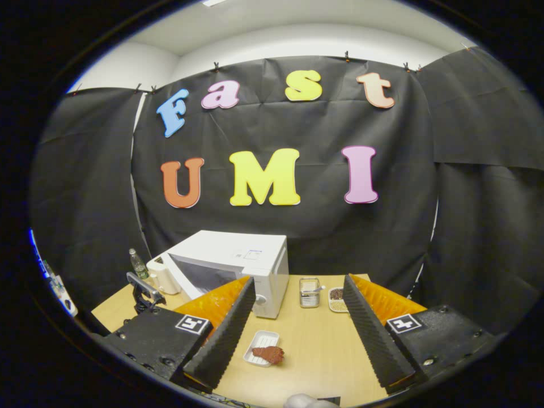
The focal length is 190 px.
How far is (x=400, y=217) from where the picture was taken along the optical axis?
0.744 m

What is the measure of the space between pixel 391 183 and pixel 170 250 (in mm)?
1032

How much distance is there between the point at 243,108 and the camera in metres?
0.862

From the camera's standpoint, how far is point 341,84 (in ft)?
2.380

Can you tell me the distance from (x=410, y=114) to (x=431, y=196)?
514mm

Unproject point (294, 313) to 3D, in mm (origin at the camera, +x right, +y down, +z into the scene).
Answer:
(68, 443, 539)

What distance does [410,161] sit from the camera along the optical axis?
68.3 cm

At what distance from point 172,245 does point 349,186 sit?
3.547 ft

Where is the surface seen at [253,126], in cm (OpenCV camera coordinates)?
(-10.6, -45.8, 87.4)

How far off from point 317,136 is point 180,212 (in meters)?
0.882

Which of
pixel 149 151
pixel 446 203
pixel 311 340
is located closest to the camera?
pixel 311 340

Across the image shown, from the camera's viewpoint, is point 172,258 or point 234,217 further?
point 234,217

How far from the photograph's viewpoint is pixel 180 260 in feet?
1.882

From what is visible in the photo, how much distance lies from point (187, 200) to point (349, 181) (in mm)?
871

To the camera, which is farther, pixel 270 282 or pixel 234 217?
pixel 234 217

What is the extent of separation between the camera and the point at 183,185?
963 millimetres

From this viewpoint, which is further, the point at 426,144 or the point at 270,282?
the point at 426,144

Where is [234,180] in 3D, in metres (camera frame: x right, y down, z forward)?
(-0.201, -0.140, 0.941)

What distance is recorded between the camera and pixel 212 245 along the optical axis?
2.163ft

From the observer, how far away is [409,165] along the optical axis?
68.7cm

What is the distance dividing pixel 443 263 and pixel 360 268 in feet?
1.597

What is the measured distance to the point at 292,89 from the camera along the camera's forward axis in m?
0.790

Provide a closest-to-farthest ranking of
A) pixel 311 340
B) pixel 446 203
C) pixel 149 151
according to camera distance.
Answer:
pixel 311 340 → pixel 446 203 → pixel 149 151
